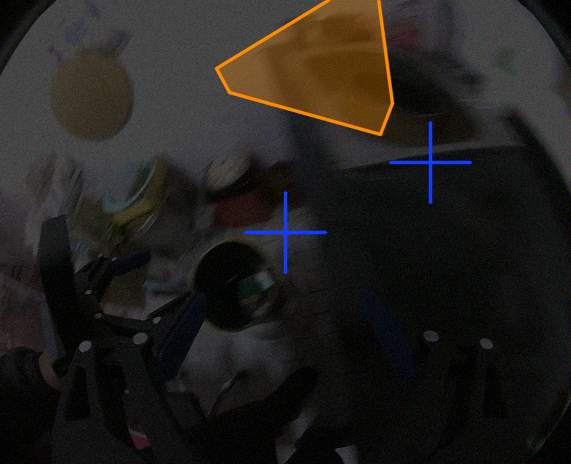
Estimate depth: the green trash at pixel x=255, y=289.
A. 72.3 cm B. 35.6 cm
A
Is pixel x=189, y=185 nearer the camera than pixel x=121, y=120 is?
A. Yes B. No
B
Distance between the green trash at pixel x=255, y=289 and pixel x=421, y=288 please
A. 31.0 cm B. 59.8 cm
B
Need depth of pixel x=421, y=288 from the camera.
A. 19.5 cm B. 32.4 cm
A
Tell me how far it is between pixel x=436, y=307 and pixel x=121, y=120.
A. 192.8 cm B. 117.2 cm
B
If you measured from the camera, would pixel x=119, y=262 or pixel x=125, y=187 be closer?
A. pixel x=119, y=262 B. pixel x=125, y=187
A
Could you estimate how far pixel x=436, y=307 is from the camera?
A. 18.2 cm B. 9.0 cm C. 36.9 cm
A
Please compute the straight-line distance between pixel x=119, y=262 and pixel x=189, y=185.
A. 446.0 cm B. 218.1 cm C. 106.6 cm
C
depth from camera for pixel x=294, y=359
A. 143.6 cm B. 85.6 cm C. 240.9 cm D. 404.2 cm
B
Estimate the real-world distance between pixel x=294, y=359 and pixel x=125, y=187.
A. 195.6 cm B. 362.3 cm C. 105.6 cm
C
